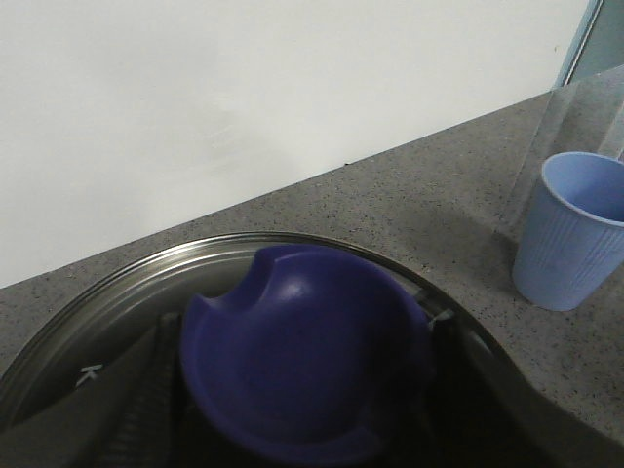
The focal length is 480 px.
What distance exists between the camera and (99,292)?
0.564 feet

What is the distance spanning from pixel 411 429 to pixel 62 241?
1.147ft

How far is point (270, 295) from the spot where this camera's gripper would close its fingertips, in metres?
0.017

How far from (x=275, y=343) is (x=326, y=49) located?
0.341 meters

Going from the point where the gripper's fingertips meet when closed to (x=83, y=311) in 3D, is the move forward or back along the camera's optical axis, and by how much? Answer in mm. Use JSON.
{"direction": "forward", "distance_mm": 51}

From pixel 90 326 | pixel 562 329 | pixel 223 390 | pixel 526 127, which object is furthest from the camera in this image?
pixel 526 127

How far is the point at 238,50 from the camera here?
1.183ft

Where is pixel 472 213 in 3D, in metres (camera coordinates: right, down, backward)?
(0.158, -0.002, -0.476)

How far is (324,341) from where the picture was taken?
11.4 centimetres

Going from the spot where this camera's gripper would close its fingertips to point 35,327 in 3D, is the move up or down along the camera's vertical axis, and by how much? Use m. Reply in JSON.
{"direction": "down", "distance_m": 0.046}

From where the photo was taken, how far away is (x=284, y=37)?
37.7 cm

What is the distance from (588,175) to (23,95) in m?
0.396

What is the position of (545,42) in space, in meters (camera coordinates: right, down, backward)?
(0.286, -0.212, -0.596)

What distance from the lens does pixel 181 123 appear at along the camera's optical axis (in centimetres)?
36.9

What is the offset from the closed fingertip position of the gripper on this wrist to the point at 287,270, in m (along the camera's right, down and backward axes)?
(-0.006, -0.019, -0.007)

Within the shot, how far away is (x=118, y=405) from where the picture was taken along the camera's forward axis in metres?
0.066

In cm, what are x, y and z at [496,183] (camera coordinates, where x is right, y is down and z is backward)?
(19.5, -3.3, -51.1)

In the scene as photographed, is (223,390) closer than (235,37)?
Yes

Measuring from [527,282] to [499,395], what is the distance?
1.107 ft

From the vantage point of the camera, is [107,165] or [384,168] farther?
[384,168]

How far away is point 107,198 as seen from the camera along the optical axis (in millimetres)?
373

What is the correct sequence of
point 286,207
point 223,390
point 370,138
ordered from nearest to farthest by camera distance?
point 223,390, point 286,207, point 370,138

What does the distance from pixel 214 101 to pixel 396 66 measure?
19.2 cm

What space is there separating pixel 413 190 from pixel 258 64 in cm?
20.9

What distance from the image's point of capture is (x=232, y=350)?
0.353 feet

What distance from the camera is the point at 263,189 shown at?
0.467 m

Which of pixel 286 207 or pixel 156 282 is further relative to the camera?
pixel 286 207
